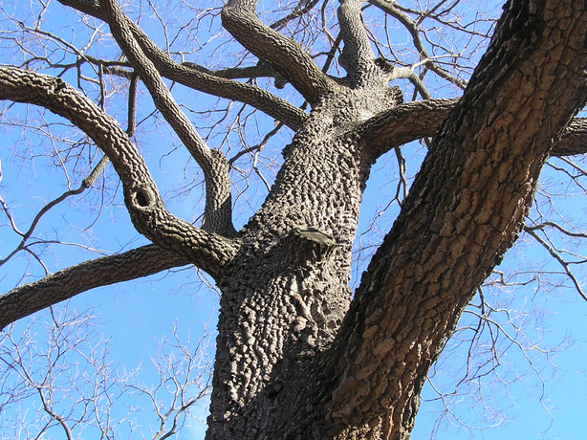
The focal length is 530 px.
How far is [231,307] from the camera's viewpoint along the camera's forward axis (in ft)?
6.99

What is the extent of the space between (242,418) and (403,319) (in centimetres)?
70

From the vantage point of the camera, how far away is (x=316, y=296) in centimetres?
213

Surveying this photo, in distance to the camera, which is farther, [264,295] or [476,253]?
[264,295]

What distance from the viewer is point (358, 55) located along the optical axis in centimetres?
379

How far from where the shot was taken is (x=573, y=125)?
92.9 inches

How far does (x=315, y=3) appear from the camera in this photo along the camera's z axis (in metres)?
5.16

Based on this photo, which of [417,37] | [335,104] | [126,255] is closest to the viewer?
[126,255]

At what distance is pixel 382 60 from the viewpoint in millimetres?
3804

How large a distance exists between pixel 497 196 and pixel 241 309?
1.12 m

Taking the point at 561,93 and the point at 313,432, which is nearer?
the point at 561,93

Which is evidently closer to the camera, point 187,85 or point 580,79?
point 580,79

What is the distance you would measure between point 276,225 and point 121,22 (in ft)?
6.09

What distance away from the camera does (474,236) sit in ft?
4.42

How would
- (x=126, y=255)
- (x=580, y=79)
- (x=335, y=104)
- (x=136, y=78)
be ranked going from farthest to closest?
(x=136, y=78) > (x=335, y=104) > (x=126, y=255) > (x=580, y=79)

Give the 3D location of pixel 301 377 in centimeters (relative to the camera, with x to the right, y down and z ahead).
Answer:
(3, 51, 173)

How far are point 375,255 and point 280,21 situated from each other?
417 centimetres

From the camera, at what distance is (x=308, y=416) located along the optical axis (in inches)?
61.0

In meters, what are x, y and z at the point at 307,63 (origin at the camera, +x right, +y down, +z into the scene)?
(0.09, -1.00, 3.35)

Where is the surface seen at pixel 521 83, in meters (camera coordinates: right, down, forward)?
(0.55, -0.33, 1.24)

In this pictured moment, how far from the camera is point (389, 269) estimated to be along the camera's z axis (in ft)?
4.66

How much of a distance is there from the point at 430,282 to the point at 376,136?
156cm

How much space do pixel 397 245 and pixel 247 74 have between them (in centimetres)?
354
